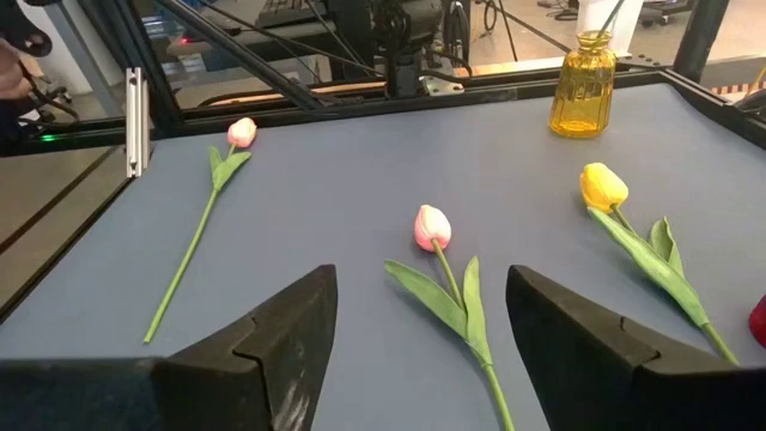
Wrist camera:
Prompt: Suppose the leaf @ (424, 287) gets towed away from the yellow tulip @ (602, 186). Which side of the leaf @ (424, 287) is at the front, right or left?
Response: left

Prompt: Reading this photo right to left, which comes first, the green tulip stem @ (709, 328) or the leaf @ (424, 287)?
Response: the green tulip stem

